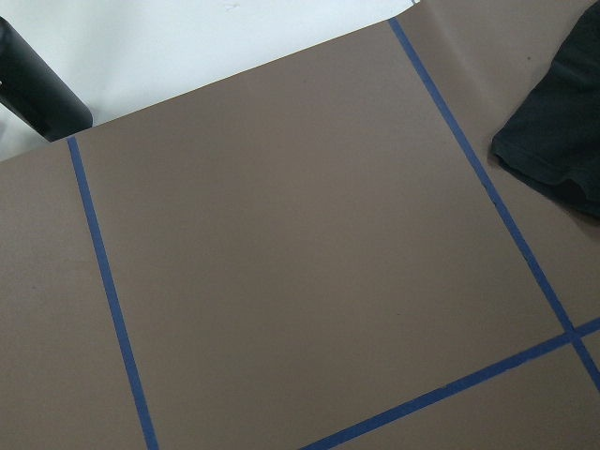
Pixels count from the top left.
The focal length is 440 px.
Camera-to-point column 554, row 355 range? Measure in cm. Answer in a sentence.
Along the camera's viewing axis, point column 554, row 355 is 40.9 centimetres out.
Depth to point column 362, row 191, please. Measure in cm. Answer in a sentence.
Along the camera's viewing axis, point column 362, row 191 is 46.8 centimetres out.
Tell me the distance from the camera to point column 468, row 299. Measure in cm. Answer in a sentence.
Point column 468, row 299 appears at a camera distance of 42.8 centimetres.
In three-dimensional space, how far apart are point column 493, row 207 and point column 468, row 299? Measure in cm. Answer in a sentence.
Taking depth into account, point column 493, row 207 and point column 468, row 299 are 10.2 centimetres apart.
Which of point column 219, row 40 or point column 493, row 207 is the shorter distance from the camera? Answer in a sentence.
Between point column 219, row 40 and point column 493, row 207, the one more in the foreground is point column 493, row 207.
